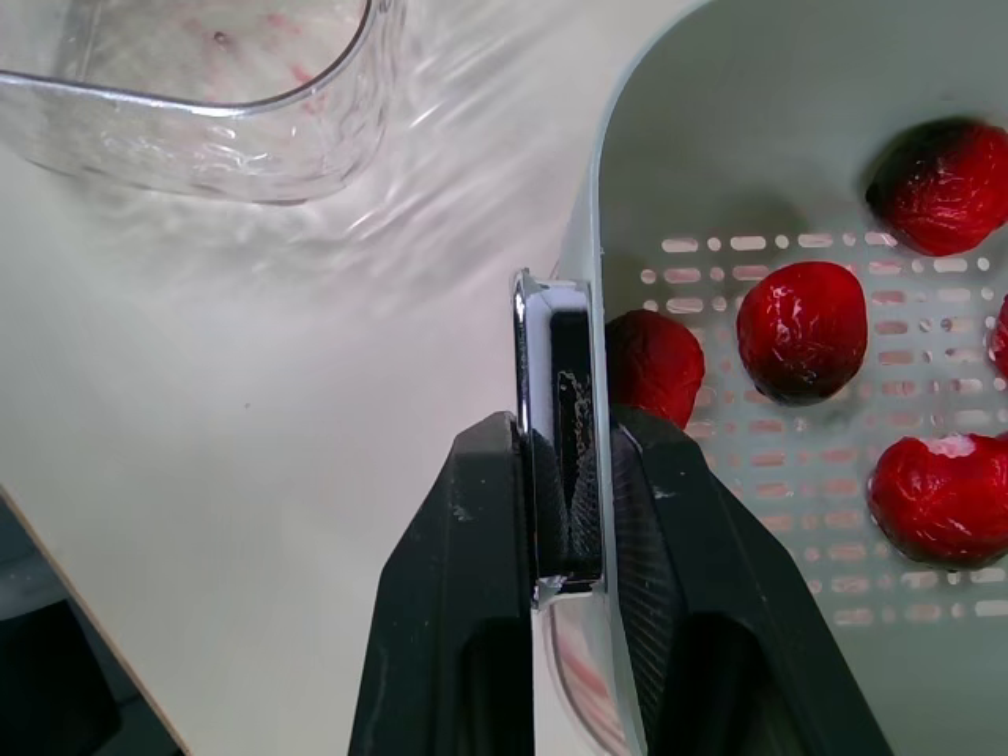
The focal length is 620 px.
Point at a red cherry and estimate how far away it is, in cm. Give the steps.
Location: (804, 318)
Edge pixels: (794, 265), (811, 402)
Size in the image = sqrt((811 - 794)^2 + (402 - 265)^2) = 138 px
Real size ≈ 3.2 cm
Distance from the camera = focal length * real size / size in the image = 620 * 3.2 / 138 = 14.4 cm
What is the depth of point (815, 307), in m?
0.14
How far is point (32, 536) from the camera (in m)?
0.21
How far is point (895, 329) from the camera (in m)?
0.16
